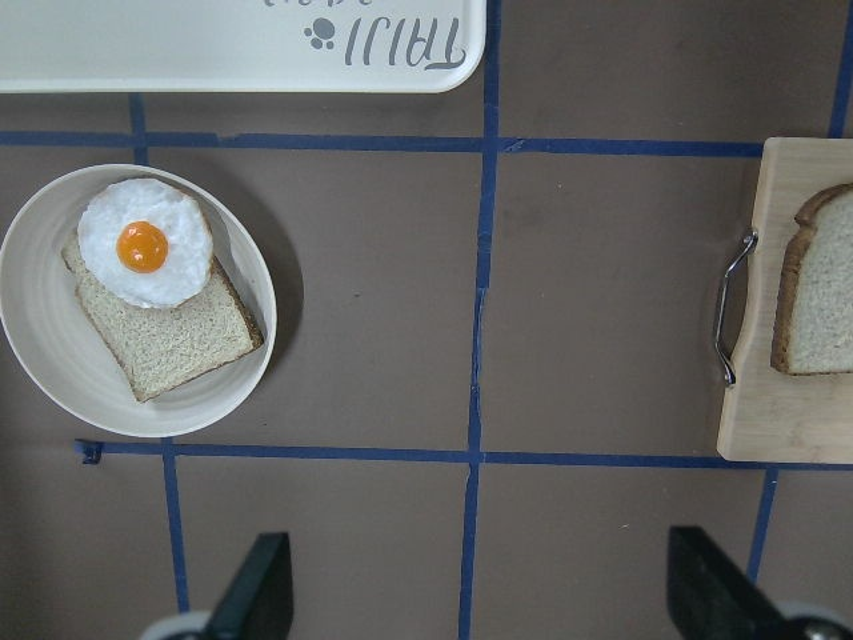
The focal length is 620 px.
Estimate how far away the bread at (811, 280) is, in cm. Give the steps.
Real size: about 12.5 cm
Edges: (811, 198), (811, 374)
Size in the image = 374 - 198 = 176 px
Distance from the camera = focal length * real size / size in the image = 620 * 12.5 / 176 = 44.0 cm
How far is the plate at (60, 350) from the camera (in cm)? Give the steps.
Real size: about 19.9 cm
Edges: (138, 167), (138, 436)
Size in the image = 436 - 167 = 269 px
Distance from the camera = focal length * real size / size in the image = 620 * 19.9 / 269 = 45.9 cm
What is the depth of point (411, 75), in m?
0.415
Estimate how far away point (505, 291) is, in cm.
45.6
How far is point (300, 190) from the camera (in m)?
0.438
